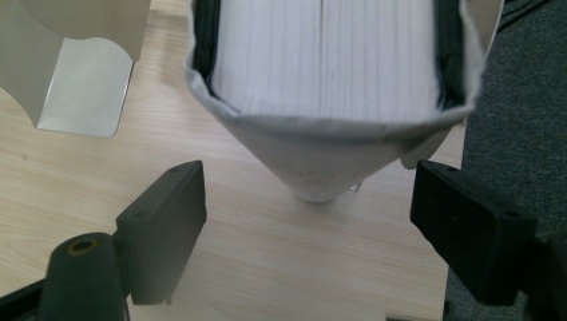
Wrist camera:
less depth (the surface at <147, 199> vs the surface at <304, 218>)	surface at <147, 199>
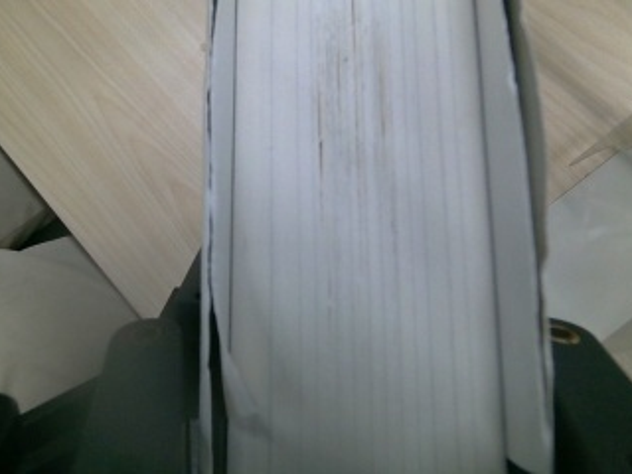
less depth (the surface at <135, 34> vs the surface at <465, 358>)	surface at <465, 358>
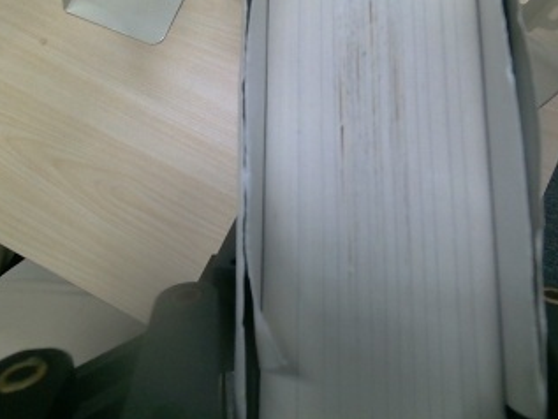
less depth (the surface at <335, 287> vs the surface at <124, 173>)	surface at <335, 287>
